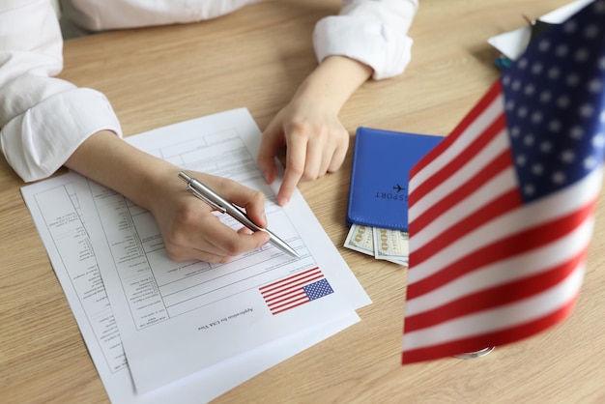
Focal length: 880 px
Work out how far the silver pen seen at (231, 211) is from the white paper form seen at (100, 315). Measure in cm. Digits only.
14.8

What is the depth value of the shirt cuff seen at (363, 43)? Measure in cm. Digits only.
100.7

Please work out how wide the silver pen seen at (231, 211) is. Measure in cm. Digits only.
1.0

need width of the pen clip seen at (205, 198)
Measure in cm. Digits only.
0.4

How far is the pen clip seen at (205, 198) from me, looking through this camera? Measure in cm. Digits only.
80.9

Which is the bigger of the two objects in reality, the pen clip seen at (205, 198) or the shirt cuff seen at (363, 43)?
shirt cuff

